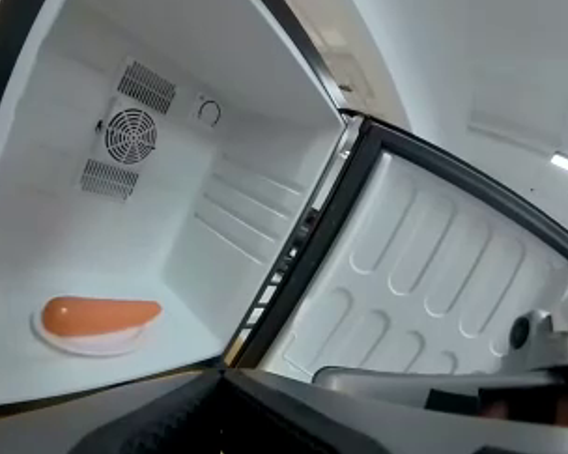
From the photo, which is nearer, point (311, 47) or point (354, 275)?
point (311, 47)

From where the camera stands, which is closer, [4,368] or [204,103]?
[4,368]

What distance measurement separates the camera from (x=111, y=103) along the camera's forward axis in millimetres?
273

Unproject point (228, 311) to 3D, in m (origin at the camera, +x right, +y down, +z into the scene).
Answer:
(-0.078, 0.124, 0.397)

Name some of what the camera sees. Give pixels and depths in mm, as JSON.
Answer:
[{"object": "white round plate", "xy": [85, 342], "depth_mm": 234}]

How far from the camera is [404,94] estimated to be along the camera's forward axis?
1910 mm

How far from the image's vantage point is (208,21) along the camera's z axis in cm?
19.5

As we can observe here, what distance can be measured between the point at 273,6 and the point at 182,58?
168 millimetres

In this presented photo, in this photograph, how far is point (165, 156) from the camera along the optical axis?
0.371 meters

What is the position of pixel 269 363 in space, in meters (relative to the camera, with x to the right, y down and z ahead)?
(-0.013, 0.172, 0.336)

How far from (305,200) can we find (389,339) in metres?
0.205

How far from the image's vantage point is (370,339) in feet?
1.137

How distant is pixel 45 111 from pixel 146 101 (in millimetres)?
126

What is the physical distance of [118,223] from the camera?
0.356 metres

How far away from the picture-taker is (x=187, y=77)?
0.341m

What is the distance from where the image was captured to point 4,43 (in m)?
0.073

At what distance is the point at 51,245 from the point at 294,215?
1.061ft

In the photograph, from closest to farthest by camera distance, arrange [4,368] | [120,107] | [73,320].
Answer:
[4,368], [73,320], [120,107]
